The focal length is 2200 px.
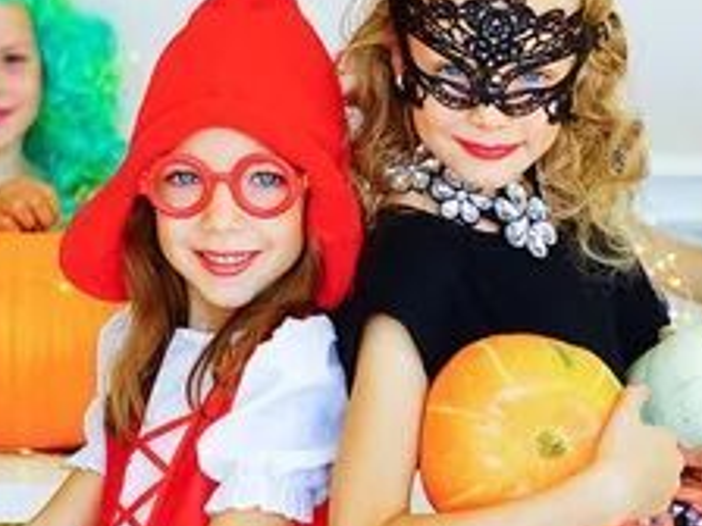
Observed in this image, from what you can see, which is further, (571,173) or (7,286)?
(7,286)

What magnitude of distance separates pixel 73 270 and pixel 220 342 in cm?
20

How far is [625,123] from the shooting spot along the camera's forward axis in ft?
7.09

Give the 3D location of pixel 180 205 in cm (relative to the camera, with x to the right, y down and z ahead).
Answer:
(-16, -5, 205)

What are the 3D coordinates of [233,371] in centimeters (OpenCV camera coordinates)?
(-11, 10, 205)

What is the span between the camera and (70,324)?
258 cm

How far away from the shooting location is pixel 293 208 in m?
2.03

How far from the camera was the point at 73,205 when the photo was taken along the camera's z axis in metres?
3.25

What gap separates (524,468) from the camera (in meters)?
1.94

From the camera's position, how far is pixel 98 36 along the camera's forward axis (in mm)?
3275

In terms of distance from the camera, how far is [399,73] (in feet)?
6.80

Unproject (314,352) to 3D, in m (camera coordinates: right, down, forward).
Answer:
(-0.03, 0.08, 2.04)

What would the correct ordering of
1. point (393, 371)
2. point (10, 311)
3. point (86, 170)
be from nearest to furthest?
point (393, 371), point (10, 311), point (86, 170)

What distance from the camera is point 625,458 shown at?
6.40 ft

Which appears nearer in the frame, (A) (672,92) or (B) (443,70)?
(B) (443,70)

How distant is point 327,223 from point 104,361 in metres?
0.33

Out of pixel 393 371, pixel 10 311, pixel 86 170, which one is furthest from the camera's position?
pixel 86 170

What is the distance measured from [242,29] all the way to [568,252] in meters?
0.38

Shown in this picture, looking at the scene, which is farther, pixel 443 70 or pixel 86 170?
pixel 86 170

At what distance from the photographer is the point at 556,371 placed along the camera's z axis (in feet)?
6.42

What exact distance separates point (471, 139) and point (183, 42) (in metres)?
0.29

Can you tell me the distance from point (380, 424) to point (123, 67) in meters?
1.58

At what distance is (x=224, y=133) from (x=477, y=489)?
406mm
